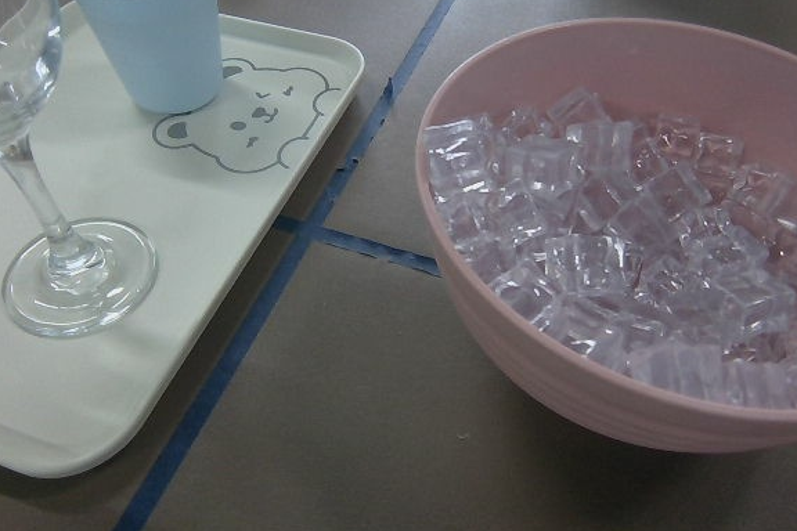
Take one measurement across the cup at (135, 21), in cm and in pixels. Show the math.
Physical span ≈ 6.6 cm
Opposite edges: (90, 26), (217, 13)
Apparent span = √((217 − 90)² + (26 − 13)²) = 128 px
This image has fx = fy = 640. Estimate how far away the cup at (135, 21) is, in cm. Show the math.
Distance from the camera = focal length × physical span / apparent span = 640 × 6.6 / 128 = 33.0 cm
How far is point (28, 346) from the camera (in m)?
0.286
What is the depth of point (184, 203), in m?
0.343
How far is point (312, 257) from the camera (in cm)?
32.5
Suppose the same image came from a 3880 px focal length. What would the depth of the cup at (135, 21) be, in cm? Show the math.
Distance from the camera = focal length × physical span / apparent span = 3880 × 6.6 / 128 = 200.1 cm
